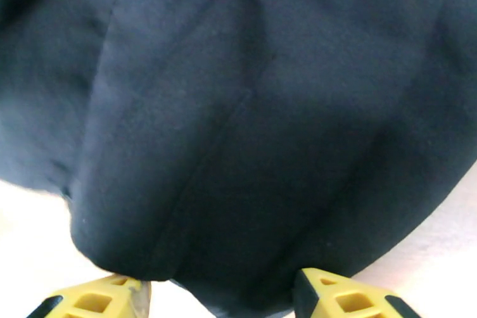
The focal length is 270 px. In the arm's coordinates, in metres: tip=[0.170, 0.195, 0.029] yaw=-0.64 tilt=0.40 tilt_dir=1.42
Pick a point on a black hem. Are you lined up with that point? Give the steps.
Black hem: pixel (236, 154)
Spot straight below the gripper: (241, 259)
Error right in the picture ≈ -0.002 m
Error up in the picture ≈ 0.043 m
Picture right, in the arm's axes = (cos(yaw), sin(yaw)) = (cos(-0.64), sin(-0.64)) = (0.802, -0.597)
Picture up, in the arm's axes = (-sin(yaw), cos(yaw)) = (0.597, 0.802)
Move = error right · picture right + error up · picture up = -0.002 · (0.802, -0.597) + 0.043 · (0.597, 0.802) = (0.024, 0.036) m
Target = tip + move = (0.170, 0.195) + (0.024, 0.036) = (0.194, 0.231) m
Distance to move = √(0.024² + 0.036²) = 0.043 m
Lined up (within 0.02 m)? 0.043 ≥ 0.02, so no
